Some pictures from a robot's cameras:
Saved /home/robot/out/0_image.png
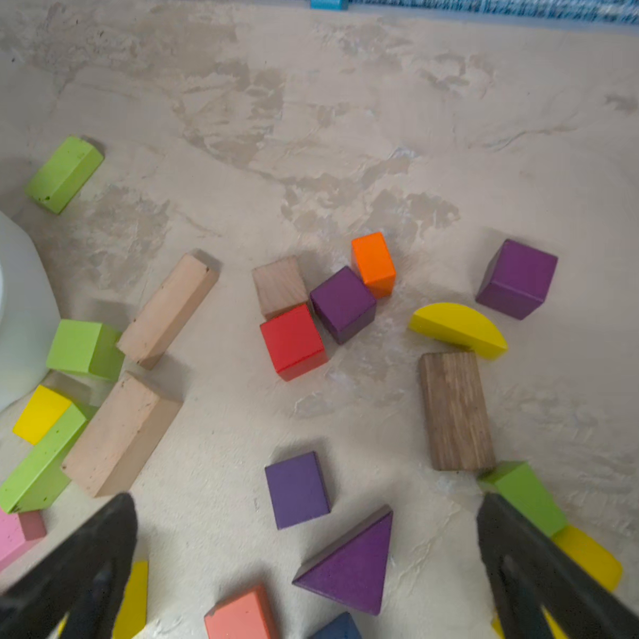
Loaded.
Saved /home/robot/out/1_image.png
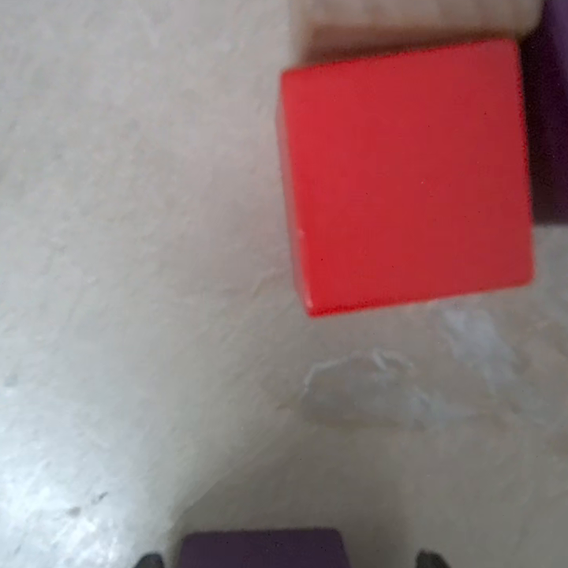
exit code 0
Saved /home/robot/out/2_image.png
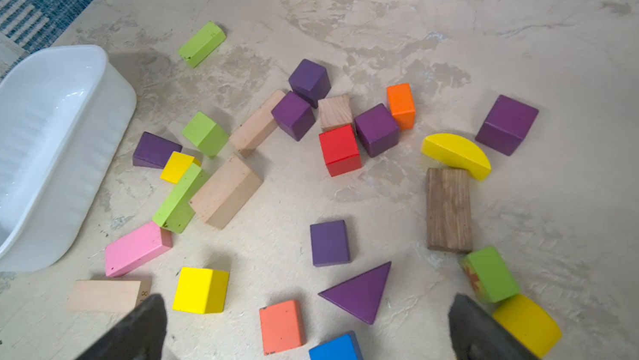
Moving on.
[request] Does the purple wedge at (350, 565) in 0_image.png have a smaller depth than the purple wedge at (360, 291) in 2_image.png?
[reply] yes
